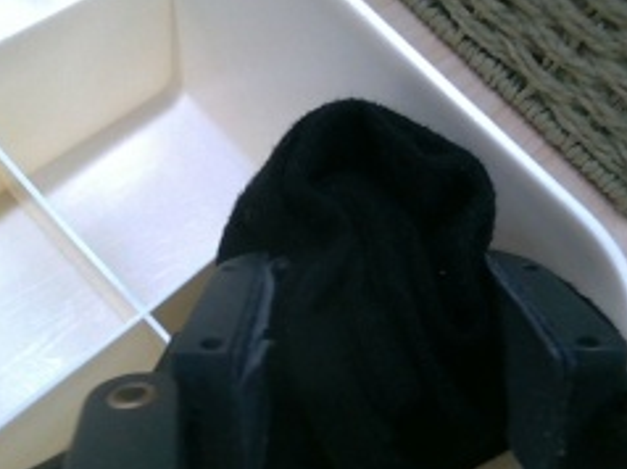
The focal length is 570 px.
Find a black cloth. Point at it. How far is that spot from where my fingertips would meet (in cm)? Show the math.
Where the fingertips would meet: at (371, 298), depth ~ 11.4 cm
Black cloth: at (364, 201), depth ~ 9.5 cm
Ahead = object depth - fingertip depth = 9.5 - 11.4 = -1.9 cm
Right of the fingertips ~ -0.3 cm
Down from the fingertips ~ -1.7 cm
Total distance = sqrt(ahead**2 + right**2 + down**2) = sqrt((-1.9)**2 + (-0.3)**2 + (-1.7)**2) = 2.6 cm
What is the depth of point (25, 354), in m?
0.138
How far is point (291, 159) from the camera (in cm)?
9.0
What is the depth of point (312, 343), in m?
0.080
